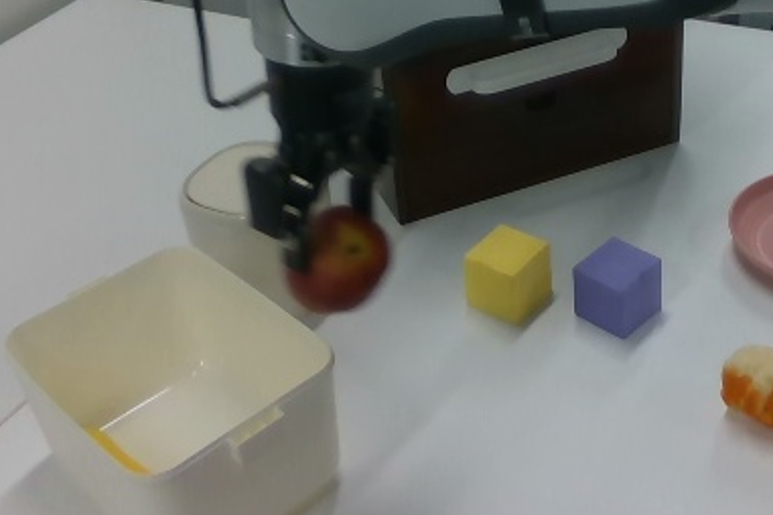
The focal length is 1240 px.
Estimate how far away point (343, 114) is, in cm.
83.6
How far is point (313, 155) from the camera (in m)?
0.864
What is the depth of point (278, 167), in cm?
84.9
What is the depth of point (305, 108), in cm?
82.8
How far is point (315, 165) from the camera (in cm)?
86.5
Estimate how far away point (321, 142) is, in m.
0.867
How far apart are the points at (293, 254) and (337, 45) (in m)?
0.265
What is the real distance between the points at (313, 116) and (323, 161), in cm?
4.4
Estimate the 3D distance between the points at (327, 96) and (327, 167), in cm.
6.7
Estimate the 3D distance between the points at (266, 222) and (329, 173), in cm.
5.8
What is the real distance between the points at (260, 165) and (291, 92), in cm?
5.6
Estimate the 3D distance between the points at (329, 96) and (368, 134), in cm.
12.2
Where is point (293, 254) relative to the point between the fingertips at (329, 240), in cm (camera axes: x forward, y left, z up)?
-4.2, 2.3, -0.7
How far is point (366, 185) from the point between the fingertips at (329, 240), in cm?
5.0
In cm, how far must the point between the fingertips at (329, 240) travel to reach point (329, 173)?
7.1
